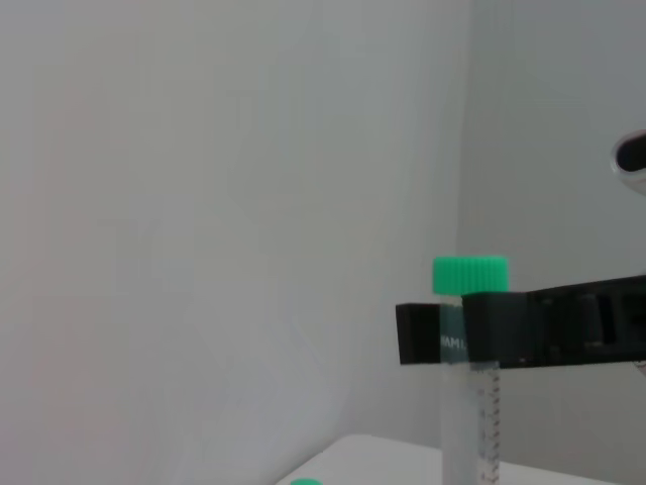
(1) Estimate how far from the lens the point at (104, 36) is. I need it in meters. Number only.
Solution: 0.428
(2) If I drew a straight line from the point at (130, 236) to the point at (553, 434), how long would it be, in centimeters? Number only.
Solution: 73.8
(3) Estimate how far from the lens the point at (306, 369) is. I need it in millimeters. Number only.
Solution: 659
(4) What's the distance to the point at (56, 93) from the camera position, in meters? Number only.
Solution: 0.399
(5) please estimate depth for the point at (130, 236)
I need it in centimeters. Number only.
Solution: 45.5
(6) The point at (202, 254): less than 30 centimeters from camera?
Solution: no
